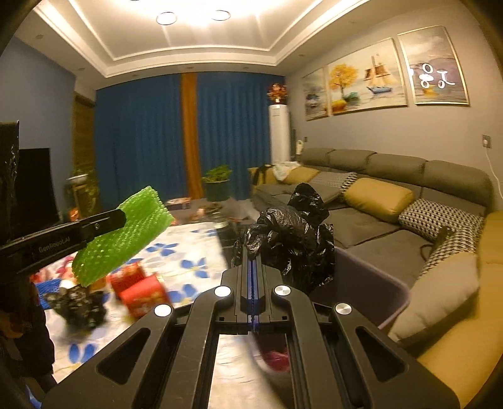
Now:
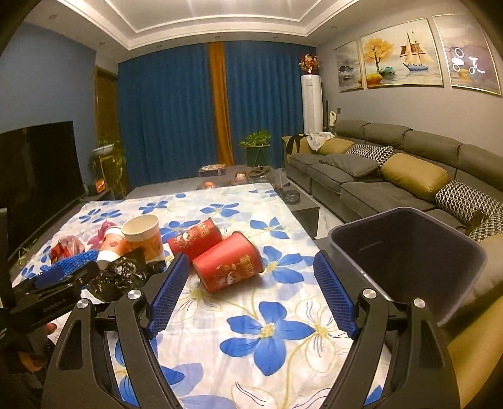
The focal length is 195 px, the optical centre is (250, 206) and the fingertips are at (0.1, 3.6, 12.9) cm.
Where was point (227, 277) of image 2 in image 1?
[143, 307]
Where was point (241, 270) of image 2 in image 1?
[153, 303]
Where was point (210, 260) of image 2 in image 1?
[129, 293]
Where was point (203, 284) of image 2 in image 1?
[128, 312]
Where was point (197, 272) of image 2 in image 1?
[123, 302]
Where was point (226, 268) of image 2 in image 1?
[141, 301]
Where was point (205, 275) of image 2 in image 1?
[128, 305]
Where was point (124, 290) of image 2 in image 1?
[74, 311]
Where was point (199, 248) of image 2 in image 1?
[127, 283]
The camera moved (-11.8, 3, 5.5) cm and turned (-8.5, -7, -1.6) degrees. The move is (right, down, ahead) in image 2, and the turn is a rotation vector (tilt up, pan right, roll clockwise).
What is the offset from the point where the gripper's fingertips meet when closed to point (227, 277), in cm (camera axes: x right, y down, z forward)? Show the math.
Same point in image 1: (143, 307)
Lens distortion: too large to triangulate
Depth: about 24.2 cm
Right of the camera: about -3.0 cm
Down from the camera: about 9.3 cm
From the fingertips = (right, down, depth) - fingertips = (-3.0, 9.3, 24.2) - (0.1, 3.6, 12.9) = (-3.1, 5.7, 11.3) cm
Between the fingers? no
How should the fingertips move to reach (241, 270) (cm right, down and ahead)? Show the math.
Same point in image 1: (153, 303)
Lens distortion: too large to triangulate
Depth: about 24.9 cm
Right of the camera: about -1.2 cm
Down from the camera: about 8.6 cm
From the fingertips = (right, down, depth) - fingertips = (-1.2, 8.6, 24.9) - (0.1, 3.6, 12.9) = (-1.3, 5.0, 12.0) cm
Between the fingers? no
